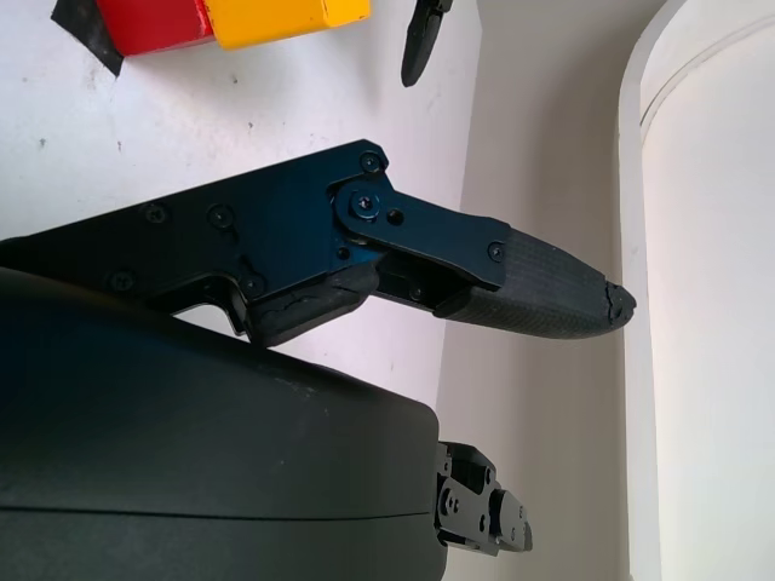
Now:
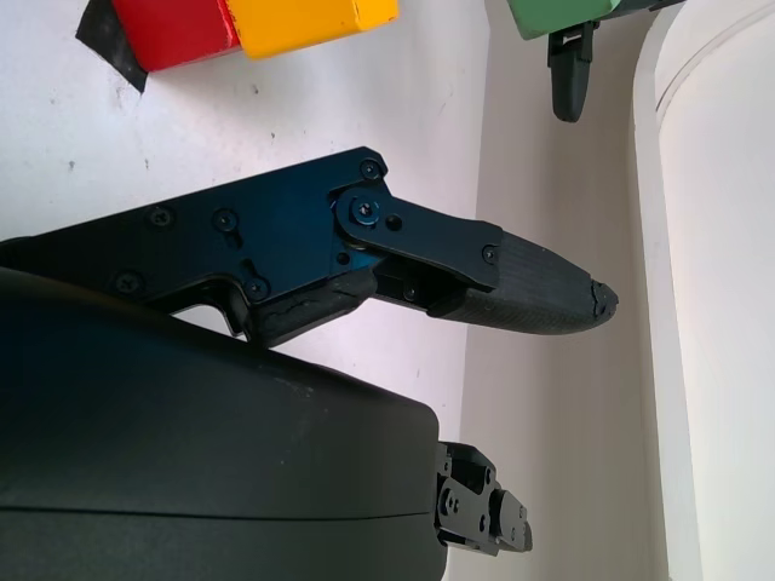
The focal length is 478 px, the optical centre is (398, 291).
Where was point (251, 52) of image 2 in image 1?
[224, 43]
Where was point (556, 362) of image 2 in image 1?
[532, 362]
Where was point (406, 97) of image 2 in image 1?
[391, 94]
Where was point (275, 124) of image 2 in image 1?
[253, 114]
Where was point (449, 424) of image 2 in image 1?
hidden
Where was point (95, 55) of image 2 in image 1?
[70, 36]
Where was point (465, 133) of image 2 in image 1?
[452, 133]
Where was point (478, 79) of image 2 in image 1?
[469, 80]
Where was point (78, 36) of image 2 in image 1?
[53, 18]
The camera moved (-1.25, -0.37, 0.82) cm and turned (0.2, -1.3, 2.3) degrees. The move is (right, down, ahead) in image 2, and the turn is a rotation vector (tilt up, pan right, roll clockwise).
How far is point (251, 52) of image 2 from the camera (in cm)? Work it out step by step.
Match in image 1: (224, 43)
Lens distortion: small
Without the rotation = (224, 43) rotated by (-0.2, 1.3, -2.3) degrees = (227, 54)
Disparity in x = 227 − 251 = -24 px
Pixels from centre = 227 − 398 = -171 px
Depth = (focal length × move right − pixels from centre × move ahead) / disparity = (478 × (-1.25) − (-171) × 0.82) / (-24) = (-597.5 − (-140.22)) / (-24) = -457.28 / (-24) = 19.1 cm
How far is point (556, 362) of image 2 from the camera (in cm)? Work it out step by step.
Match in image 1: (532, 362)
Lens distortion: small
Without the rotation = (532, 362) rotated by (-0.2, 1.3, -2.3) degrees = (547, 358)
Disparity in x = 547 − 556 = -9 px, too small to triangulate
Depth by eye ≈ 76.9 cm
